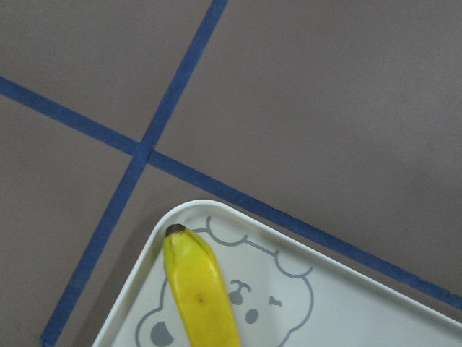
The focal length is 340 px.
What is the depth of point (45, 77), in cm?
21.1
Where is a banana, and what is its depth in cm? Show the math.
Location: (196, 282)
Edge pixels: (174, 296), (222, 280)
Apparent span = √((222 - 174)² + (296 - 280)²) = 51 px
Physical span ≈ 2.9 cm
Distance from the camera = focal length × physical span / apparent span = 340 × 2.9 / 51 = 19.3 cm
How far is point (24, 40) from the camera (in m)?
0.209
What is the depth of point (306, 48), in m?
0.247
